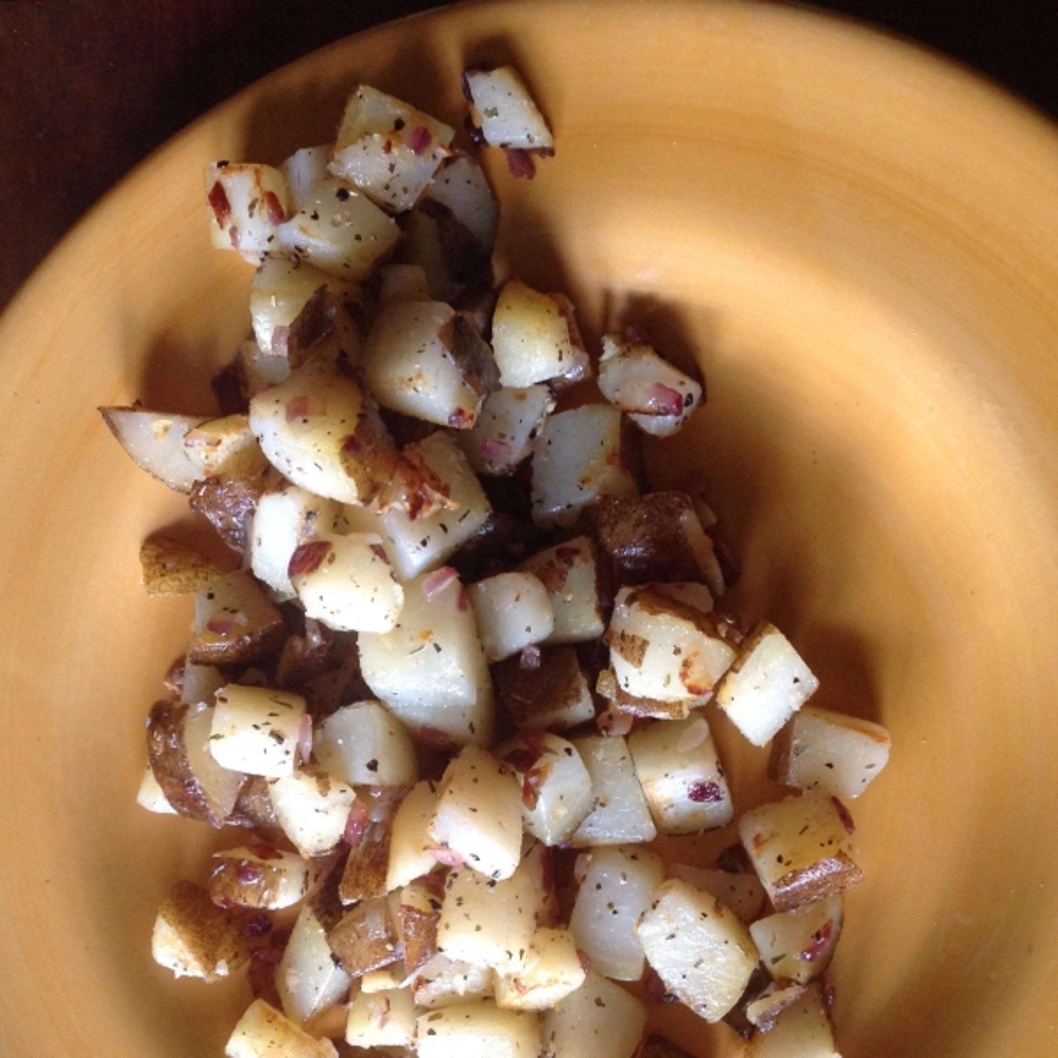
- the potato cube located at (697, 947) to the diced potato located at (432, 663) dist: 0.075 meters.
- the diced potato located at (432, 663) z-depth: 0.255 meters.
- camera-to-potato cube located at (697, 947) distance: 0.264 meters.
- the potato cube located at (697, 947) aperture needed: 0.018 meters.
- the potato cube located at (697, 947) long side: 0.026 meters.
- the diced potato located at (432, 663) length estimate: 0.031 meters.
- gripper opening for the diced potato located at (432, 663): 0.022 meters.
